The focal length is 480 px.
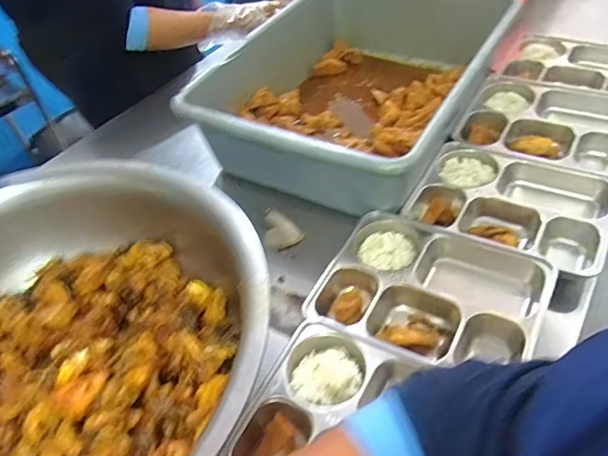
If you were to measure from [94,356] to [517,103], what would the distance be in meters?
0.919

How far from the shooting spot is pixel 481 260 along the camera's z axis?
0.716 meters

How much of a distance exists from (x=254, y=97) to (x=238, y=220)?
48.3 cm

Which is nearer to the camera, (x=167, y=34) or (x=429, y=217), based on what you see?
(x=429, y=217)

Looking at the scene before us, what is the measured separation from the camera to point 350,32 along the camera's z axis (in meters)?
1.364

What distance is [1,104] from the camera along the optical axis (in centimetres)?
198.8

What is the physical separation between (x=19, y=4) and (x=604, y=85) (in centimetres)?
191.4

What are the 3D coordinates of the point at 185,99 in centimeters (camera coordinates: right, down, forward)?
(-21.2, -23.0, 86.4)

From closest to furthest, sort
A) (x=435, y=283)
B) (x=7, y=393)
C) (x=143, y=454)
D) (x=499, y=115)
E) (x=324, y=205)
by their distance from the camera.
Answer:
(x=143, y=454) → (x=7, y=393) → (x=435, y=283) → (x=324, y=205) → (x=499, y=115)

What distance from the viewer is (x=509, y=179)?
0.841 metres

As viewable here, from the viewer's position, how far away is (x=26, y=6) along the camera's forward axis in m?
1.819

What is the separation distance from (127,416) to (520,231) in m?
0.639

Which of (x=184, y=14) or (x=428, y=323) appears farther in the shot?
(x=184, y=14)

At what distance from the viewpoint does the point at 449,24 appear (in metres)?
1.215

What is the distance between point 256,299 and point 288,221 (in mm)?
334

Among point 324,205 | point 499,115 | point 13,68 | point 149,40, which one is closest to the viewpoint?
point 324,205

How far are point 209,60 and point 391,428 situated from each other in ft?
3.533

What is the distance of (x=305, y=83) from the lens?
1.158m

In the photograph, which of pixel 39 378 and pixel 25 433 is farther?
pixel 39 378

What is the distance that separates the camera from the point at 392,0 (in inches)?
49.10

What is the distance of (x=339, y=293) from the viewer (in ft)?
2.352

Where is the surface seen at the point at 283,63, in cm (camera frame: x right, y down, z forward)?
(-5.1, -39.8, 116.8)

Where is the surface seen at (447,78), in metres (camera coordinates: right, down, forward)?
(0.320, -0.335, 1.073)
